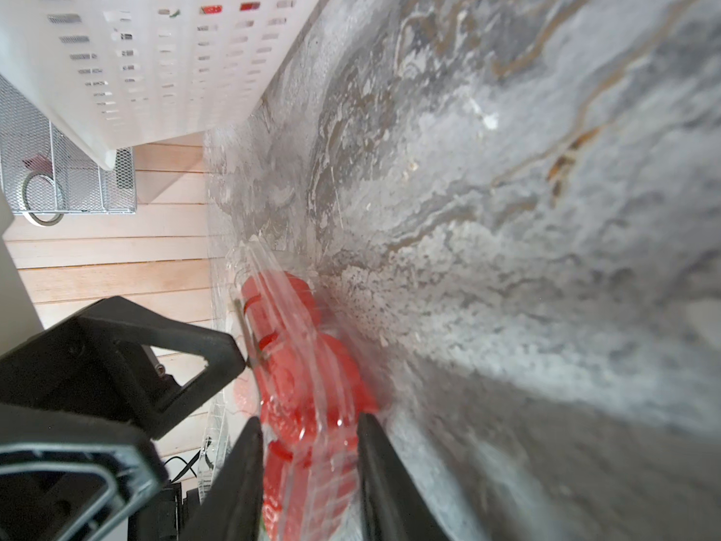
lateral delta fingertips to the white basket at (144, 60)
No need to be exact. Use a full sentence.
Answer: Measured left/right from the fingertips, the white basket at (144, 60) sits 7 cm left.
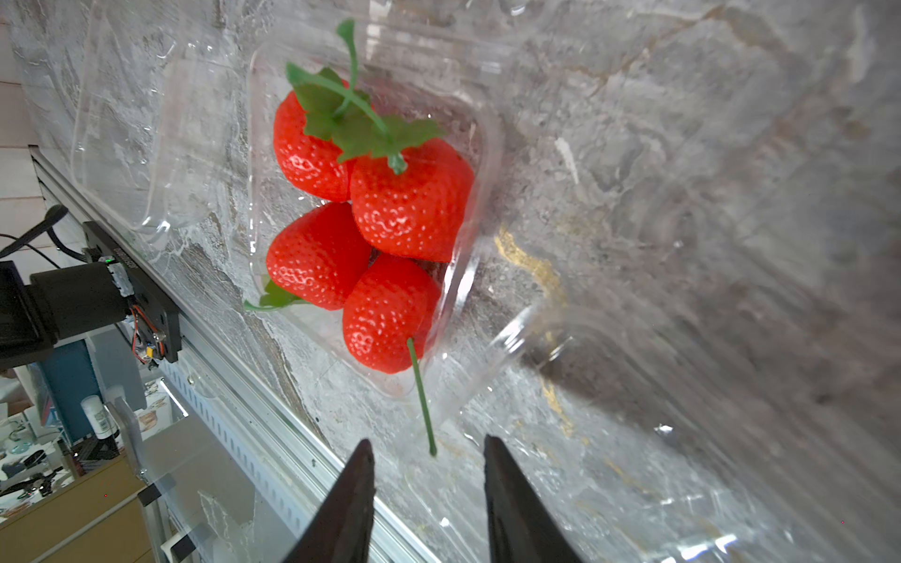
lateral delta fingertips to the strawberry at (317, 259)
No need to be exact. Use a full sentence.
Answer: Measured left/right from the fingertips, the strawberry at (317, 259) sits 4 cm left.
